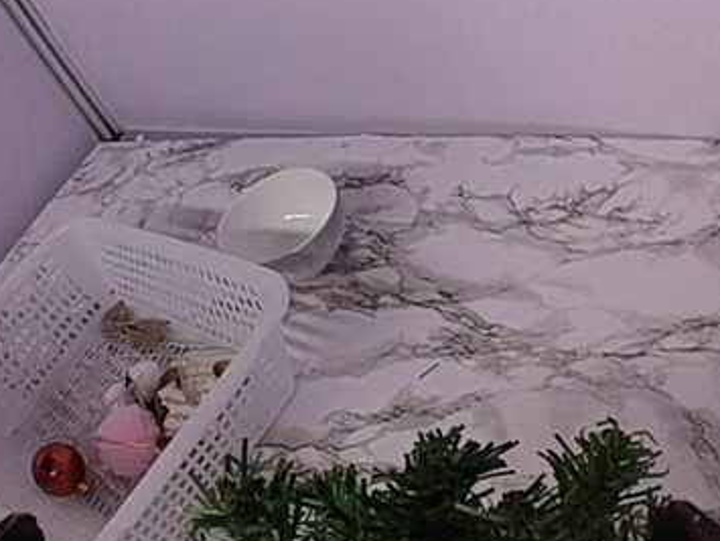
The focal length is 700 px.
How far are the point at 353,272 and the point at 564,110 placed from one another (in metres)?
0.243

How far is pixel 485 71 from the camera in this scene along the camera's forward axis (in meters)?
0.621

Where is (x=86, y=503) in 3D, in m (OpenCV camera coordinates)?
(-0.234, 0.206, 0.554)

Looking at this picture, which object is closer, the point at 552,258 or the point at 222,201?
the point at 552,258

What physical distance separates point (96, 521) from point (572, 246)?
453mm

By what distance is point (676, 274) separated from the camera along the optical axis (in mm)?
481

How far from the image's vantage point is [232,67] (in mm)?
799

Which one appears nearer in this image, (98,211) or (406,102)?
(406,102)

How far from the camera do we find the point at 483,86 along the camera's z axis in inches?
25.04

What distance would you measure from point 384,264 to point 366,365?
0.343 ft

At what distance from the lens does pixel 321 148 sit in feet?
2.517

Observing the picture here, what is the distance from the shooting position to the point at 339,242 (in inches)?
23.96

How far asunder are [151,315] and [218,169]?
0.222 meters

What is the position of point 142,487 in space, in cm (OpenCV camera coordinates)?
(-13.3, 13.6, 40.7)

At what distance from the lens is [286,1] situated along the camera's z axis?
26.21 inches

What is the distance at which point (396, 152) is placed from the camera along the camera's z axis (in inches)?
27.98

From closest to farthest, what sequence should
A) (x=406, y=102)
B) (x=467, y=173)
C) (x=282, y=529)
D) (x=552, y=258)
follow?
(x=282, y=529) → (x=552, y=258) → (x=467, y=173) → (x=406, y=102)

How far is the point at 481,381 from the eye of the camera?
1.621 feet

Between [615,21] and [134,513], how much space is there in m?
0.501

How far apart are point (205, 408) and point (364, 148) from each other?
1.261ft

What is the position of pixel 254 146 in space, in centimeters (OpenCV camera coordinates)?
(-12.7, -14.8, 82.8)

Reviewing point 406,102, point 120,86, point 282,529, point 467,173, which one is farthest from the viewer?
point 120,86

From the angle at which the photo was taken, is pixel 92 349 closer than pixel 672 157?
No
